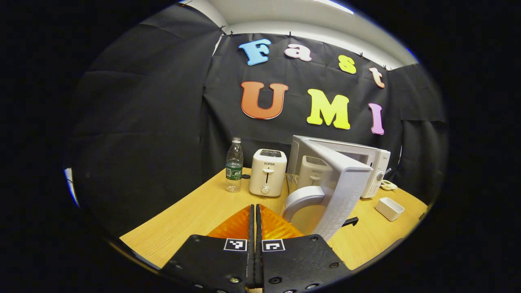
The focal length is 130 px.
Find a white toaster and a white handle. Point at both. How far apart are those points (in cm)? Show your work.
White toaster: at (270, 161), depth ≈ 40.7 cm
White handle: at (306, 200), depth ≈ 12.2 cm
Difference in the image plane ≈ 2.0 cm
Depth difference = 40.7 − 12.2 = 28.5 cm
Total distance = √(difference in the image plane² + depth difference²) = √(2.0² + 28.5²) = 28.6 cm
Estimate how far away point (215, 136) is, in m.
0.807
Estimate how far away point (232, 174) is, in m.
0.420
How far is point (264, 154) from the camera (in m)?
0.471
